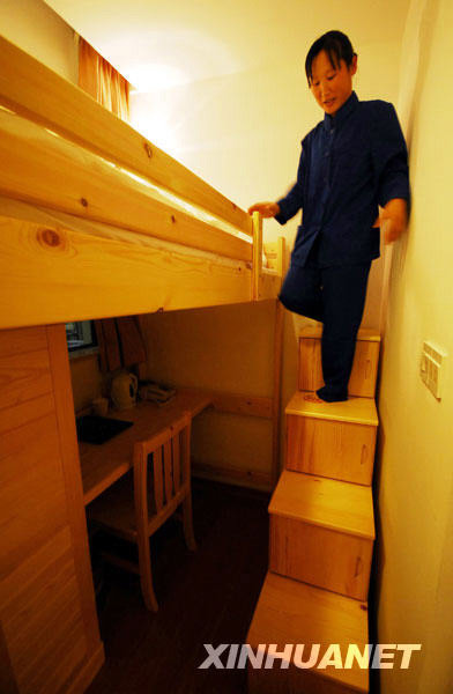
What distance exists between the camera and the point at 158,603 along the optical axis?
1.35 m

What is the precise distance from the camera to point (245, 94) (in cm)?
182

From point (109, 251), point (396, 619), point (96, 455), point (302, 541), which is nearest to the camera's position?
point (109, 251)

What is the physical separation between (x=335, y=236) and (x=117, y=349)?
1534 millimetres

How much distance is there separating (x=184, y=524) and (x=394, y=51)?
2.68 m

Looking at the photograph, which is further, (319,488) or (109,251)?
(319,488)

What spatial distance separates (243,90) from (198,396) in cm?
192

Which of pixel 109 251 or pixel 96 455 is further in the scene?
pixel 96 455

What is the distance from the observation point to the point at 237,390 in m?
2.16

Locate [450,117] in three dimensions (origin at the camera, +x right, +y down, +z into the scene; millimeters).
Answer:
(470, -482, 633)

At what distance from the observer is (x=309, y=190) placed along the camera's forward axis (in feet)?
4.31

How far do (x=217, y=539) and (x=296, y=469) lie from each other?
2.45 ft

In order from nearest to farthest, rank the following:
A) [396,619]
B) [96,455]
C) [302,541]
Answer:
[396,619]
[302,541]
[96,455]

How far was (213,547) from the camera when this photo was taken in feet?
5.37

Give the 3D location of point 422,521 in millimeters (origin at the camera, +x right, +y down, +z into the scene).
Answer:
(423, 375, 650)

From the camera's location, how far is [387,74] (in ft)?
5.11

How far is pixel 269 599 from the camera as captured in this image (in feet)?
3.47

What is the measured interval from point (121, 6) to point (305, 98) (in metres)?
1.00

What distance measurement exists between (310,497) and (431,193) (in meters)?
1.06

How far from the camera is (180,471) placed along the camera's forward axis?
60.9 inches

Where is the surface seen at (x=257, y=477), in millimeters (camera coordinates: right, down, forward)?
(218, 927, 2146)

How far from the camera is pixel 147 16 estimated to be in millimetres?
1446

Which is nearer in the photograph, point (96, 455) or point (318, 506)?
point (318, 506)
